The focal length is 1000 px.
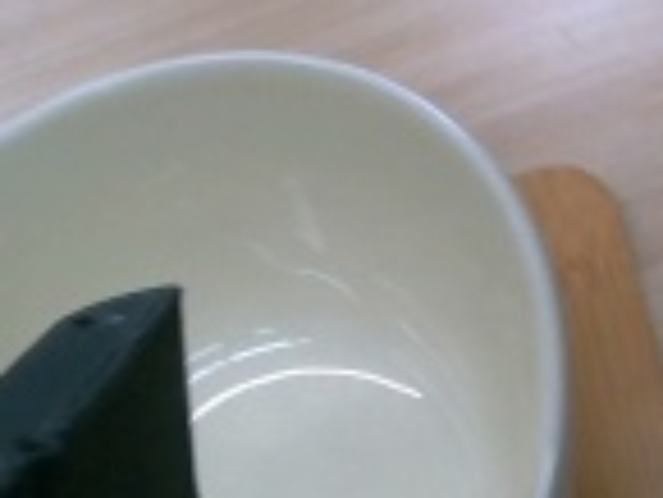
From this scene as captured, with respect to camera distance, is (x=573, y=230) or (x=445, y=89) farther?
(x=445, y=89)

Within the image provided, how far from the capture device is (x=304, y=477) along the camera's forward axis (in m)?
0.180

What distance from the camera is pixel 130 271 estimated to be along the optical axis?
0.587ft

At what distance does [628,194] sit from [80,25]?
0.177m

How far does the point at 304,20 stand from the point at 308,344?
10.8 cm

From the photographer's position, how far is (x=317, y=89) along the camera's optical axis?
0.150m

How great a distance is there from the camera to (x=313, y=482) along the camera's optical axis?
17.9cm

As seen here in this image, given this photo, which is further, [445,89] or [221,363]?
[445,89]

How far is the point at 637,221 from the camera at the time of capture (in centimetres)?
18.8

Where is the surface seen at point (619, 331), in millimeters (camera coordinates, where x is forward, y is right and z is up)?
(174, 52, -15)

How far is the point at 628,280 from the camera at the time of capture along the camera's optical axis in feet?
0.586

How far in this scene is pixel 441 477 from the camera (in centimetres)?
16.9

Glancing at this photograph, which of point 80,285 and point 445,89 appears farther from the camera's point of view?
point 445,89

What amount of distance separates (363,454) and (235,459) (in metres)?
0.025

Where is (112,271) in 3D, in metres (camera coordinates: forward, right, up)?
(0.178, -0.037, -0.004)

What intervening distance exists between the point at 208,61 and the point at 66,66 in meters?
0.146

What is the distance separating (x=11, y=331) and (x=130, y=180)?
0.034 meters

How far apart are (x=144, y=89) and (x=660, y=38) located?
114mm

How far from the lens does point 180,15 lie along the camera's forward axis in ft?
0.928

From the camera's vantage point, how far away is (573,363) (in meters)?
0.174

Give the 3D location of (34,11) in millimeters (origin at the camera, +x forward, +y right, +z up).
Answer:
(313, -88, 71)
